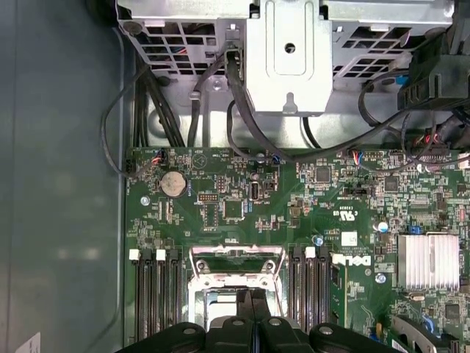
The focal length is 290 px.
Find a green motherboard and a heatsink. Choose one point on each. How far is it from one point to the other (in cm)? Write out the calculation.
Green motherboard: pixel (349, 246), depth ≈ 24.3 cm
Heatsink: pixel (428, 257), depth ≈ 23.4 cm
Offset in the image plane ≈ 6.1 cm
Depth offset = 24.3 - 23.4 = 0.9 cm
Total distance = sqrt(offset in the image plane^2 + depth offset^2) = sqrt(6.1^2 + 0.9^2) = 6.2 cm
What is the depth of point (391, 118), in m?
0.23
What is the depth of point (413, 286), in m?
0.23
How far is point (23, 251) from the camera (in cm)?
12.5
